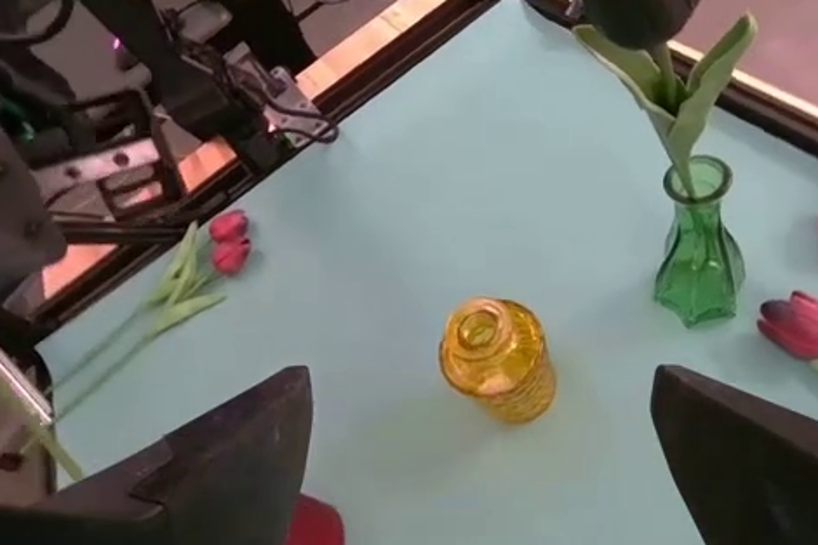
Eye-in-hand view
If I want a cropped picture showing the green vase at <698, 281> without the yellow vase at <493, 356>, should I cut from the left or right side?
=> Left
Drag the sharper bud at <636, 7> horizontally toward the nearest side edge of the frame. Which of its sides is at the front, right or left?
=> Right
If this image had been mistakenly mirrored left-to-right, on which side of the yellow vase at <493, 356> would the sharper bud appear, left or right?
=> Left
Considering only the sharper bud and the green vase at <698, 281>, is the sharper bud in the background or the foreground?
=> The foreground
